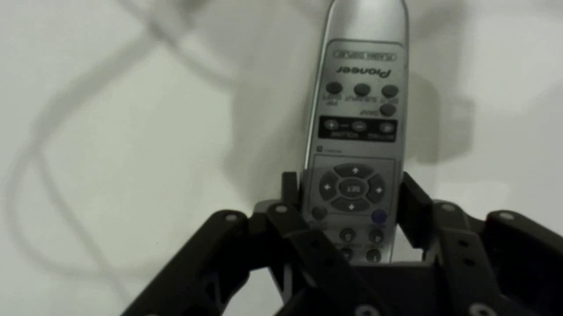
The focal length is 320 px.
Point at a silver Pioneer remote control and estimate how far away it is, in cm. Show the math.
Pixel: (352, 174)
Edge pixels: (310, 124), (405, 136)
Size in the image = sqrt((405 - 310)^2 + (136 - 124)^2) = 96 px
Actual size ≈ 4.3 cm
Distance = focal length * actual size / size in the image = 320 * 4.3 / 96 = 14.3 cm
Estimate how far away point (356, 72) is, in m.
0.146
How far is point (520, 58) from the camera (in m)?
0.197
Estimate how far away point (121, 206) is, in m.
0.209
